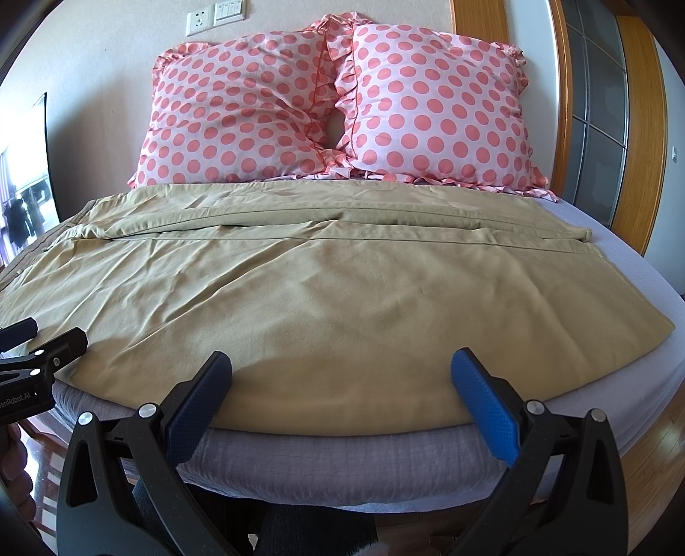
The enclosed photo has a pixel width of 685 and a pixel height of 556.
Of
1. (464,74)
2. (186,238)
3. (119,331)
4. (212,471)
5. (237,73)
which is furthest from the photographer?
(237,73)

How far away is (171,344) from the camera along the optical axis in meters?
0.121

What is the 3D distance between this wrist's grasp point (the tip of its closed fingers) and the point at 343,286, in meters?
0.051

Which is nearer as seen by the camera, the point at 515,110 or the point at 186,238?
the point at 186,238

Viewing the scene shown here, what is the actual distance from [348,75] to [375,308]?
0.513 meters

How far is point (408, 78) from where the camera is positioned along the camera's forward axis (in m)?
0.353

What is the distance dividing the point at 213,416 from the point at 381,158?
429 millimetres

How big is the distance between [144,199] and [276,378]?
0.494 meters

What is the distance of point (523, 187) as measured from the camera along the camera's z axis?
1.372ft

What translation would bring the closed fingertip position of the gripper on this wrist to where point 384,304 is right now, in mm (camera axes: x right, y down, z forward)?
(24, -21, 24)

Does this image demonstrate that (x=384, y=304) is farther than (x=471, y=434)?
Yes

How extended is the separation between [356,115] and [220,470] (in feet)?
1.783

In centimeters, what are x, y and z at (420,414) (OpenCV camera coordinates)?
(3.2, 5.5, 9.4)

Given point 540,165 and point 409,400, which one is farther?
point 540,165

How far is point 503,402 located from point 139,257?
30.0cm

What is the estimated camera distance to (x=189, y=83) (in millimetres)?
389

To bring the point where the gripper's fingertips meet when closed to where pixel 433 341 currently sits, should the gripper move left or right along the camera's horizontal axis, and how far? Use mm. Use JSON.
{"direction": "right", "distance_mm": 46}

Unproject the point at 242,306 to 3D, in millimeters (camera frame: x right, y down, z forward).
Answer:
(-60, 17, 151)

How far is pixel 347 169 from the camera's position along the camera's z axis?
0.426m

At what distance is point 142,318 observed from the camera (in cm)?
13.9

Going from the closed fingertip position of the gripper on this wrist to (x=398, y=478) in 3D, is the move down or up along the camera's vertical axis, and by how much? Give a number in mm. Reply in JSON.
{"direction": "down", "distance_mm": 36}

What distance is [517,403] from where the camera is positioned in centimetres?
6.4

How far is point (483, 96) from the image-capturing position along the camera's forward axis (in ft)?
1.152

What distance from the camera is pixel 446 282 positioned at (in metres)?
0.172

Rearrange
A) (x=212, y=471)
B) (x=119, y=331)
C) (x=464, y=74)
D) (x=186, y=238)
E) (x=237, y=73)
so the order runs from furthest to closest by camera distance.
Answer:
(x=237, y=73) → (x=464, y=74) → (x=186, y=238) → (x=119, y=331) → (x=212, y=471)

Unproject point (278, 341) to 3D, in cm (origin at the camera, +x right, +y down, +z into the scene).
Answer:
(-3.2, 3.2, 12.8)

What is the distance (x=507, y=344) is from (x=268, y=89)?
563mm
